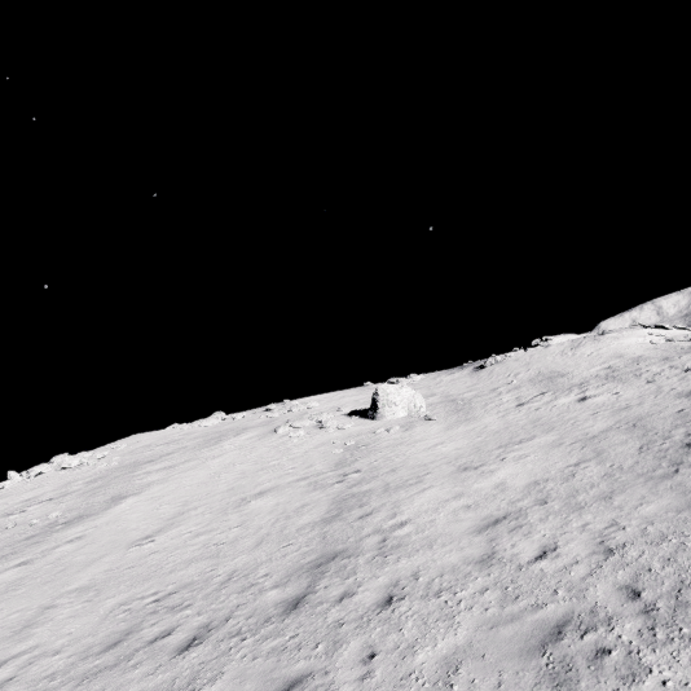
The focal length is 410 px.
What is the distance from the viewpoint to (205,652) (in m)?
8.16

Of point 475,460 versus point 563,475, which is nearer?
point 563,475

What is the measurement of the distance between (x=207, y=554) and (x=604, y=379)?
21474 mm

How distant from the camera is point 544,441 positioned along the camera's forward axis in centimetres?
1480

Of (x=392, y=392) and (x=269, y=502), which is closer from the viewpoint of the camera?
(x=269, y=502)

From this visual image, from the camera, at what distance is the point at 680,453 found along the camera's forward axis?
1054 centimetres

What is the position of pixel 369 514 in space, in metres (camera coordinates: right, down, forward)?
(0.76, 5.16, 12.73)

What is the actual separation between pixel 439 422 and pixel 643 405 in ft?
30.6

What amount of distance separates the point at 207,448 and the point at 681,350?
31.2 m

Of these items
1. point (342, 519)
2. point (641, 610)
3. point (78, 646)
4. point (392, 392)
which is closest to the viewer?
point (641, 610)

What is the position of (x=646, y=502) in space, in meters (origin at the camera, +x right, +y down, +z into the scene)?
(6.39, 3.35, 8.61)

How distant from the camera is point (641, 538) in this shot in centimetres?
740

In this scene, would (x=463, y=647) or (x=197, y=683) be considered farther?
(x=197, y=683)

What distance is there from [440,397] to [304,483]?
47.0 ft

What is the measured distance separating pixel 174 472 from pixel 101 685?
15.3 metres

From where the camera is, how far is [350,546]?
10926 mm

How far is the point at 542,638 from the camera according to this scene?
5.84 meters

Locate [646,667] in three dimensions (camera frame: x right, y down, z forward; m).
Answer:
(3.55, 3.80, 4.84)

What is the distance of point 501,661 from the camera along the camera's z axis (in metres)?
5.69

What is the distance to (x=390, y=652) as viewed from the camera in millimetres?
6602

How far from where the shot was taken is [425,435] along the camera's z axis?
20.2 meters

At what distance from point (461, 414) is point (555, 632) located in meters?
17.2

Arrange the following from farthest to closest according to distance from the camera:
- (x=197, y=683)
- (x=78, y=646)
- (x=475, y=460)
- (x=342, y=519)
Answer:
(x=475, y=460), (x=342, y=519), (x=78, y=646), (x=197, y=683)
